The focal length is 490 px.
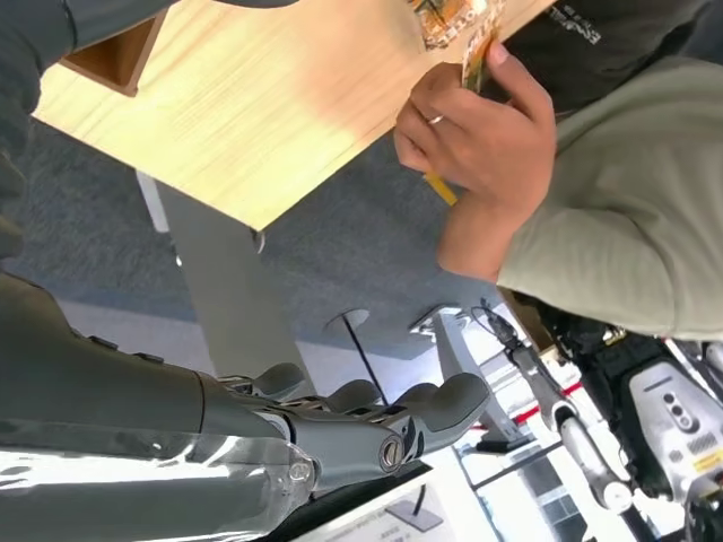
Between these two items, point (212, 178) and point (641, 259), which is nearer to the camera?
point (212, 178)

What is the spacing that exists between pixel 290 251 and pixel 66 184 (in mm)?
912

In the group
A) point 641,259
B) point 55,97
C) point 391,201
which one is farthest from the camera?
point 391,201

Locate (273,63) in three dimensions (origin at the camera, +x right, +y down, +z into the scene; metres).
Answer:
(-0.071, -0.169, 0.397)

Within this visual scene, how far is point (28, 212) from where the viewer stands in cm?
133.5

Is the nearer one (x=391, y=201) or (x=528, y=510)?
(x=391, y=201)

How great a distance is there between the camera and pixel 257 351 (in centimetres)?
114.1

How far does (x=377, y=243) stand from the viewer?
7.665 feet

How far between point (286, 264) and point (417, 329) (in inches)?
65.39

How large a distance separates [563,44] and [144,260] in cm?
151.4

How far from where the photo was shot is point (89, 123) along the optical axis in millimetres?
370

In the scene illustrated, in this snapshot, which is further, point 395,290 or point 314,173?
point 395,290

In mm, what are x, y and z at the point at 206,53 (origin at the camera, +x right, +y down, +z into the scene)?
(-117, -163, 365)

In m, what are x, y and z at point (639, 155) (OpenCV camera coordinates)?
(0.385, -0.160, 0.670)

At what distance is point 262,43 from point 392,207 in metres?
1.767

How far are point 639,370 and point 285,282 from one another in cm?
146.1

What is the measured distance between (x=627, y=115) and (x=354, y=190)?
4.204 feet

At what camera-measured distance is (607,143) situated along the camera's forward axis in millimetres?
702

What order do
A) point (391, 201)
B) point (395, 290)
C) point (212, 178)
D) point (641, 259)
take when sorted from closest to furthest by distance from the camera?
point (212, 178), point (641, 259), point (391, 201), point (395, 290)

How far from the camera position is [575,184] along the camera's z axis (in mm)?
729

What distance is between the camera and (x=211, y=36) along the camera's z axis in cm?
35.7

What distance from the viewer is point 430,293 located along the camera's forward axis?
10.478 ft

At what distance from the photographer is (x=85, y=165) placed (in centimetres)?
130.7
